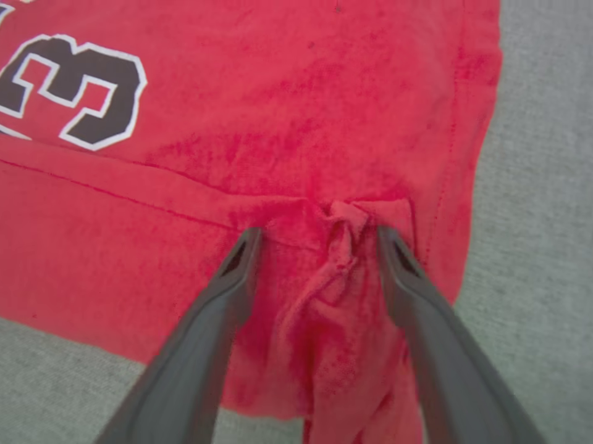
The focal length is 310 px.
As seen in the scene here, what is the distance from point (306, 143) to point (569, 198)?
0.102 m

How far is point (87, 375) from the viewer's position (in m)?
0.112

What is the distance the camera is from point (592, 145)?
110mm

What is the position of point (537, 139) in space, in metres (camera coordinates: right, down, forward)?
(0.096, -0.033, 0.113)

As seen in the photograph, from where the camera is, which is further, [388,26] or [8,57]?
[8,57]

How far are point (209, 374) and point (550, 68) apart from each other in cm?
17.2

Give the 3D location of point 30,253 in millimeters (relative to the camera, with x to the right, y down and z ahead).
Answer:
(-101, 12, 118)

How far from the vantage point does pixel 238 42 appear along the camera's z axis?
0.132 m

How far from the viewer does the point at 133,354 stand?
4.29 inches

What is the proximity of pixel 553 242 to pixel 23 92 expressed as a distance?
230 millimetres

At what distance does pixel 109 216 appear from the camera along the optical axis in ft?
0.385

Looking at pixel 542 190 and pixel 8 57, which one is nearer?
pixel 542 190

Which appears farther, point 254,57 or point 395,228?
point 254,57

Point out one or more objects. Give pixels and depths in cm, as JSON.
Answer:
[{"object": "bunched red tuft", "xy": [340, 246], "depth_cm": 10.1}]

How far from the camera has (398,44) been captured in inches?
4.60

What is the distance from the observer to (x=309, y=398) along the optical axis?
99mm

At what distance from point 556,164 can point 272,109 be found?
0.371 feet

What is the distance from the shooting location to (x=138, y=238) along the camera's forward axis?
0.374ft
